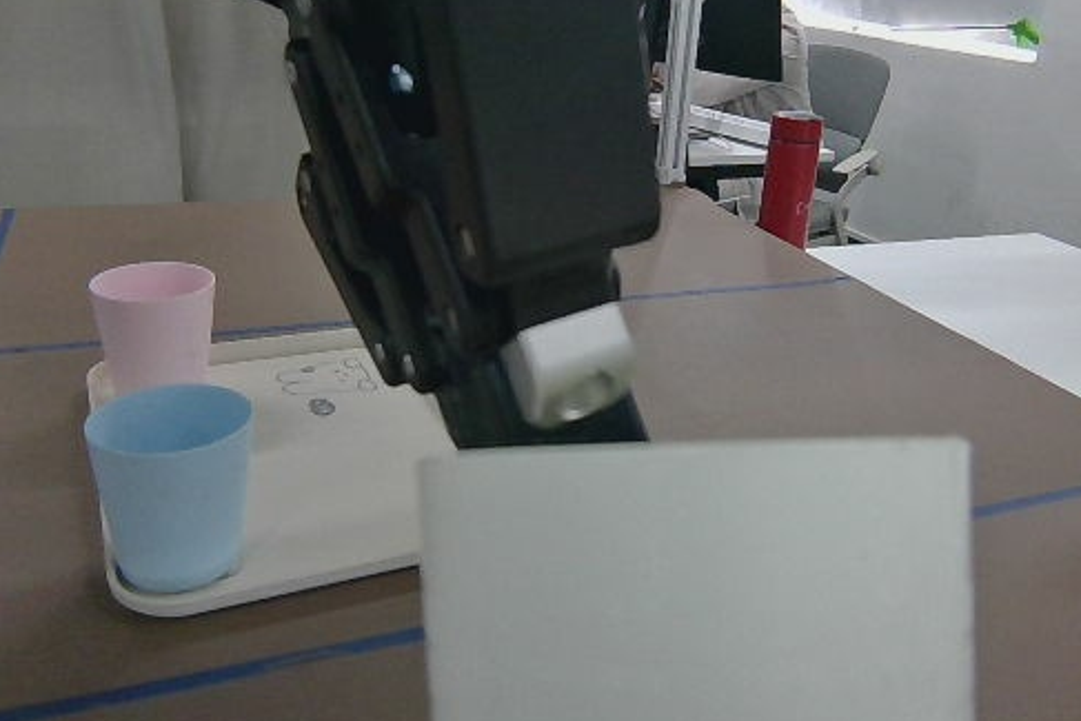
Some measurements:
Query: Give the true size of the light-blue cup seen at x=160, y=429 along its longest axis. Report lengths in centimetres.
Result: 10.0 centimetres
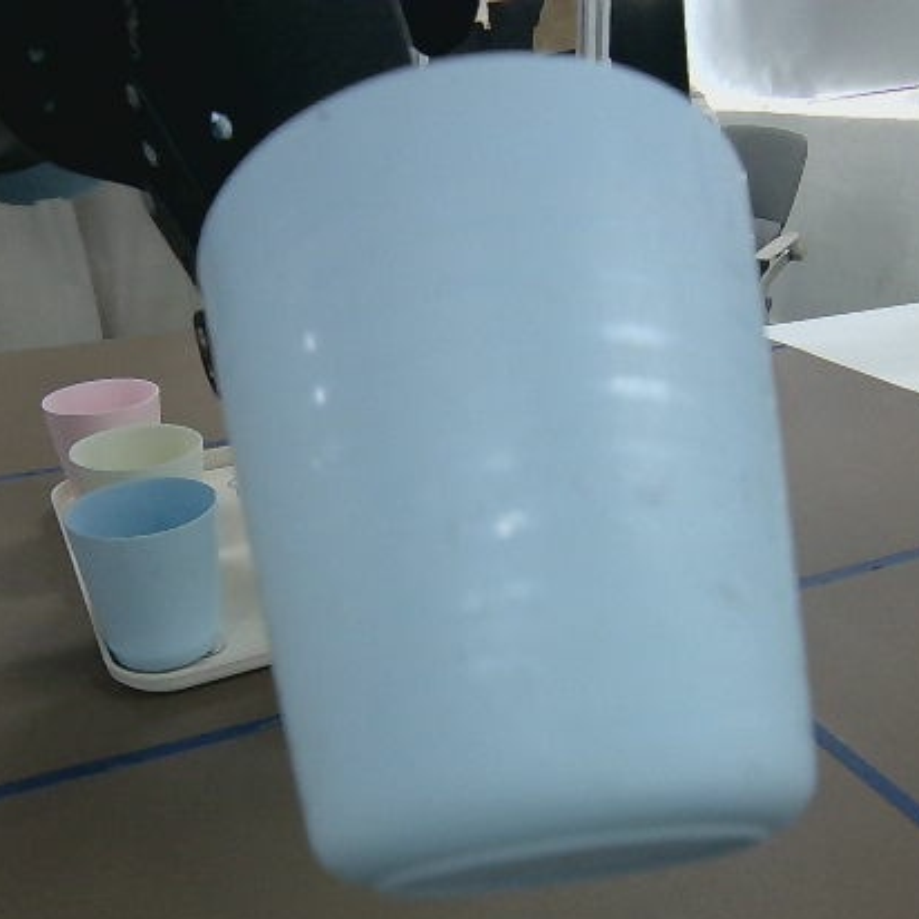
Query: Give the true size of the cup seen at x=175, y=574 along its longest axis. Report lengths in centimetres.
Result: 10.1 centimetres
